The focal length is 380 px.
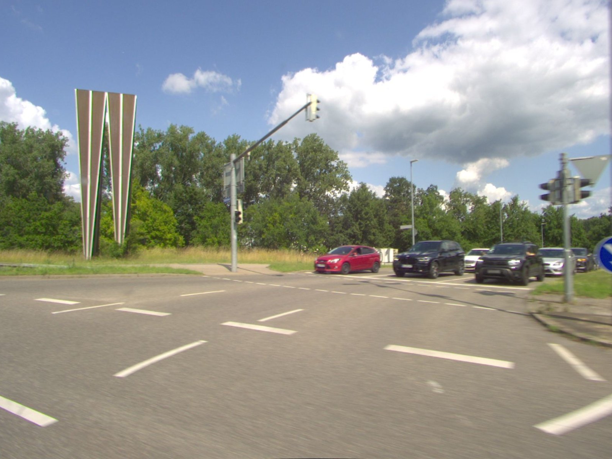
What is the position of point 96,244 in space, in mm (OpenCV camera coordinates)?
(-15204, 1032, 27694)

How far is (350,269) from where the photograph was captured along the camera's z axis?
18.7m

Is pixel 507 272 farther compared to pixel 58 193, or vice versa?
pixel 58 193

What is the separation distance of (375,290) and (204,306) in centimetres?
555

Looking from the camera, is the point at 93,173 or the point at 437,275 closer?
the point at 437,275

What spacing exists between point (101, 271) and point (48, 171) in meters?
63.9

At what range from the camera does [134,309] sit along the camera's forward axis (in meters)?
8.05

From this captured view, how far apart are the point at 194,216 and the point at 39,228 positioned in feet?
76.6

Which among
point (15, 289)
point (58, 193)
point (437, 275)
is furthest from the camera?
point (58, 193)

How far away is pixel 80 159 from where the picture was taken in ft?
89.4

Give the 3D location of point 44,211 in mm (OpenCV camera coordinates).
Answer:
(-38043, -2553, 55830)

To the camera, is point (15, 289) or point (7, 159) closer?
point (15, 289)

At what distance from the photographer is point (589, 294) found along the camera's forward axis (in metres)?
10.2

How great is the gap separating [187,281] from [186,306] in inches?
219

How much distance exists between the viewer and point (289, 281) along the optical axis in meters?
14.4

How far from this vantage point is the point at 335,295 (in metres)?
10.5

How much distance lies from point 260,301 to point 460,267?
13.1 meters

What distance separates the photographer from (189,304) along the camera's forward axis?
8.69 m

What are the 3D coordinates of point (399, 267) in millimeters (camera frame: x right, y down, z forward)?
(4386, 1737, 17439)

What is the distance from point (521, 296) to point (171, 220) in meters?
57.4

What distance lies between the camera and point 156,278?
1451 cm

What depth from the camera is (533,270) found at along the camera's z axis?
14.4m

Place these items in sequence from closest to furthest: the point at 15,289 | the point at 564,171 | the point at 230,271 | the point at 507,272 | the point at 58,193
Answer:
the point at 564,171
the point at 15,289
the point at 507,272
the point at 230,271
the point at 58,193
